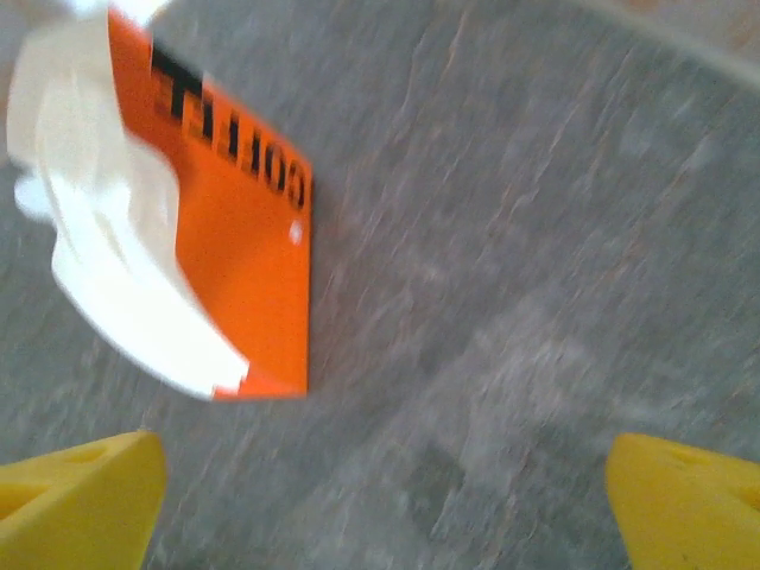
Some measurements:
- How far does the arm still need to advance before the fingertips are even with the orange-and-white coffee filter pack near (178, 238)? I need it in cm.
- about 8.8 cm
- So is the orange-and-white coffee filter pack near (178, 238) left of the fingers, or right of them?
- left
